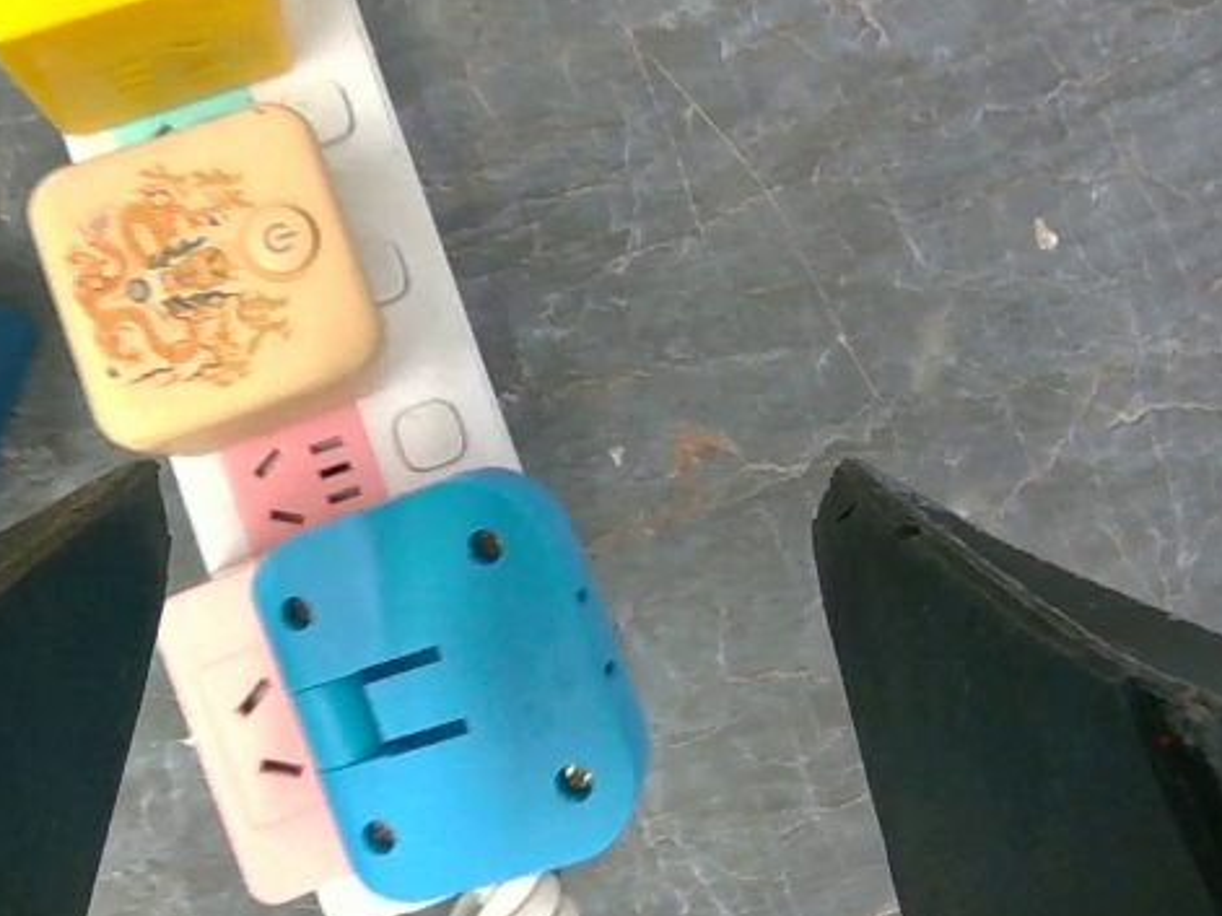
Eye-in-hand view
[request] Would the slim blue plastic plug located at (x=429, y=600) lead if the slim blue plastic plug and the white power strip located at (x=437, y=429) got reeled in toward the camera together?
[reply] yes
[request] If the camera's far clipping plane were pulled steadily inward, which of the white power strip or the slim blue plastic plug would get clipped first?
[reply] the white power strip
